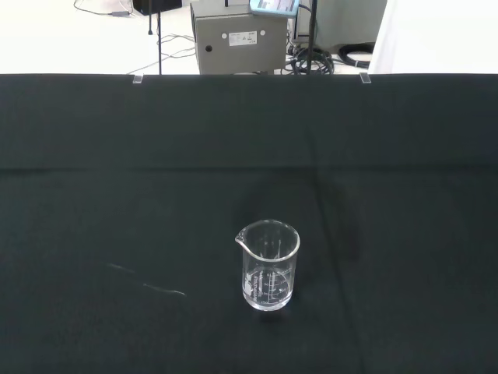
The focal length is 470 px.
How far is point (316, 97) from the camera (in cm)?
100.1
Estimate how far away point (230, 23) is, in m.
1.924
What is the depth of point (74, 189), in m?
0.760
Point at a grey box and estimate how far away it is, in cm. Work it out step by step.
Location: (242, 35)
Opposite edges: (195, 38), (286, 35)
Size in the image = sqrt((286 - 195)^2 + (38 - 35)^2) = 91 px
True size: about 37.8 cm
Distance from the camera = focal length * true size / size in the image = 470 * 37.8 / 91 = 195.2 cm
